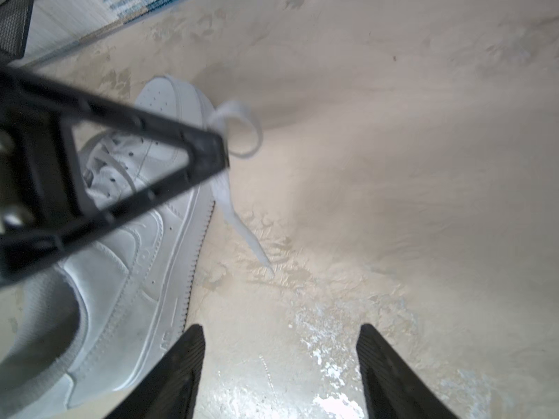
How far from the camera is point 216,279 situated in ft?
0.744

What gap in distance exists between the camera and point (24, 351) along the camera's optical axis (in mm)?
170

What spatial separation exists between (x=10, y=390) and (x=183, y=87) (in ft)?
0.812

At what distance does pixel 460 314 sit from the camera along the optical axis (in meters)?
0.150

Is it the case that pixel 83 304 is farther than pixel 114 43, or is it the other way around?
pixel 114 43

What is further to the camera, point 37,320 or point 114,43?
point 114,43

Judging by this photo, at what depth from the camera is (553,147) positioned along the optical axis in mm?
146

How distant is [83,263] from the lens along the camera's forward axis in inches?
6.34

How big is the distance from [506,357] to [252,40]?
0.333 metres

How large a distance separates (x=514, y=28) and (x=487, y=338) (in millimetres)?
201

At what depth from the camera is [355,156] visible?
0.639 feet

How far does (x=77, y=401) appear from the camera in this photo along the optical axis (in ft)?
0.543

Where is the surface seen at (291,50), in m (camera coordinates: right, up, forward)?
(0.013, 0.154, 0.241)

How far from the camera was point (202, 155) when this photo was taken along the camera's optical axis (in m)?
0.099

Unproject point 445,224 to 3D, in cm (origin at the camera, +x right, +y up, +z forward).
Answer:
(11.5, -1.0, 16.1)

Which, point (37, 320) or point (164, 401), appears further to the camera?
point (37, 320)

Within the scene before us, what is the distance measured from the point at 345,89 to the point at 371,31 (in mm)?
55

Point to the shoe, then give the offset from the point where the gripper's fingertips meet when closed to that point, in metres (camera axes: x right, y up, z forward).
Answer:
[123, 261], offset (-0.116, 0.013, 0.082)
